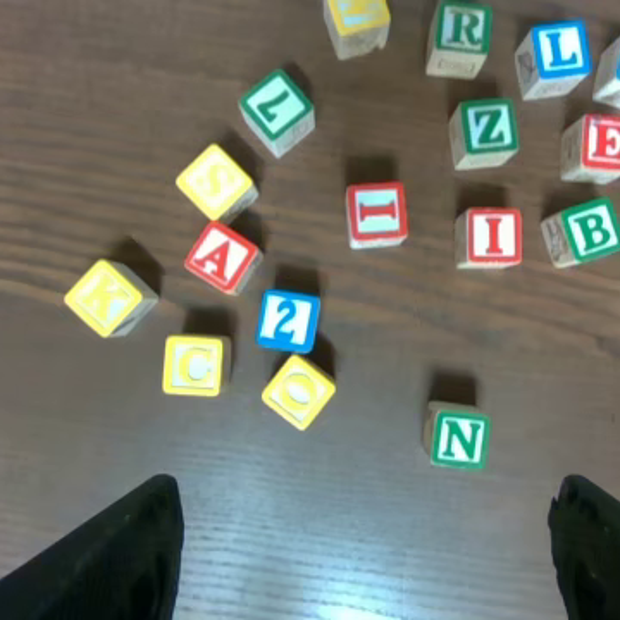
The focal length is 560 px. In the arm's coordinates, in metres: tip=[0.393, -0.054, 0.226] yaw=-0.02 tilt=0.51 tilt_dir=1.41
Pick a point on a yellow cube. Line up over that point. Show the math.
Yellow cube: pixel (298, 393)
Spot straight below the gripper: (329, 391)
Gap right in the picture: about -0.016 m
Gap up in the picture: about 0.000 m
Picture right, in the arm's axes = (cos(yaw), sin(yaw)) = (cos(-0.02), sin(-0.02)) = (1.000, -0.020)
Picture up, in the arm's axes = (-sin(yaw), cos(yaw)) = (0.020, 1.000)
Move = gap right * picture right + gap up * picture up = -0.016 * (1.000, -0.020) + 0.000 * (0.020, 1.000) = (-0.016, 0.000) m
Target = tip + move = (0.393, -0.054) + (-0.016, 0.000) = (0.377, -0.054) m
Distance to move = sqrt((-0.016)^2 + 0.000^2) = 0.016 m
Lined up before the move (within 0.02 m)? 0.016 < 0.02, so yes
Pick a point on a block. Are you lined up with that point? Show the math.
Block: pixel (111, 298)
Spot straight below the gripper: (329, 391)
Gap right in the picture: about -0.114 m
Gap up in the picture: about 0.049 m
Picture right, in the arm's axes = (cos(yaw), sin(yaw)) = (cos(-0.02), sin(-0.02)) = (1.000, -0.020)
Picture up, in the arm's axes = (-sin(yaw), cos(yaw)) = (0.020, 1.000)
Move = gap right * picture right + gap up * picture up = -0.114 * (1.000, -0.020) + 0.049 * (0.020, 1.000) = (-0.113, 0.051) m
Target = tip + move = (0.393, -0.054) + (-0.113, 0.051) = (0.280, -0.003) m
Distance to move = sqrt((-0.113)^2 + 0.051^2) = 0.124 m
Lined up (within 0.02 m)? 0.124 >= 0.02, so no
